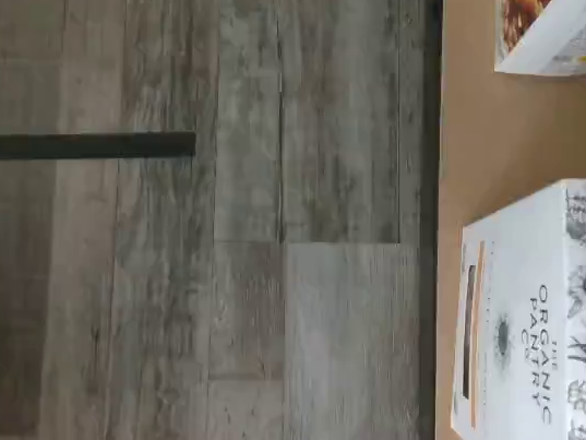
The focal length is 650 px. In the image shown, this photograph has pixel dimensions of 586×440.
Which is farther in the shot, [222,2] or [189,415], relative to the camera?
[222,2]

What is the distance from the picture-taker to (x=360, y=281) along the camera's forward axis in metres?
0.469

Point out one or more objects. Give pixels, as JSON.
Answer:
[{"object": "white box", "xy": [537, 333]}, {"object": "tan shelf board", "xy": [504, 125]}]

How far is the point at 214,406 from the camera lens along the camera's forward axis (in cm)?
46.6

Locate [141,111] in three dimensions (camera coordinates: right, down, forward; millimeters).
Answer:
(-112, -80, 493)

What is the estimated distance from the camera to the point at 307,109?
486 millimetres

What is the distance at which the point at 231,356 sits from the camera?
469mm

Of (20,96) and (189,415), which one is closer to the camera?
(189,415)

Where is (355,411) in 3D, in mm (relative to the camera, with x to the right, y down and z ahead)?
(44, 134, 460)

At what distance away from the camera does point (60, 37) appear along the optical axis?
1.651 feet

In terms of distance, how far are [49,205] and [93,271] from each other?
0.058 m

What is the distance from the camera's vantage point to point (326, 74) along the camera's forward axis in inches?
19.22

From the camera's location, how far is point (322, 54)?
0.491 meters

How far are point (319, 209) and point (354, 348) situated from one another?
0.103m

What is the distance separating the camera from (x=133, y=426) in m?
0.470

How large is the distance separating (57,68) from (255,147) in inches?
6.32

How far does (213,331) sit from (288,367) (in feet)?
0.195
